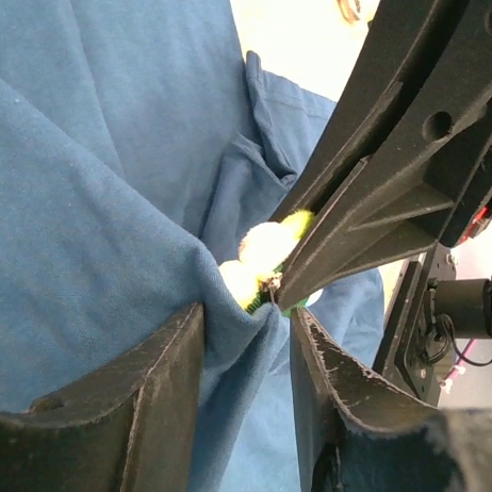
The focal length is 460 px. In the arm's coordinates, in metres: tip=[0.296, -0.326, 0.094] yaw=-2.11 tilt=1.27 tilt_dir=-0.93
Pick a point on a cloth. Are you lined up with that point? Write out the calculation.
Cloth: at (59, 150)
Going straight down, the gripper lands at: (247, 314)
Offset right in the picture ≈ -0.038 m
Offset up in the picture ≈ 0.060 m
Picture right, in the arm's axes = (cos(yaw), sin(yaw)) = (cos(-2.11), sin(-2.11)) = (-0.513, -0.858)
Picture up, in the arm's axes = (-sin(yaw), cos(yaw)) = (0.858, -0.513)
Move = offset right × picture right + offset up × picture up = -0.038 × (-0.513, -0.858) + 0.060 × (0.858, -0.513) = (0.071, 0.002) m
New position = tip + move = (0.296, -0.326) + (0.071, 0.002) = (0.367, -0.324) m
Distance to move = √(0.071² + 0.002²) = 0.071 m
Lined up (within 0.02 m)? 0.071 ≥ 0.02, so no
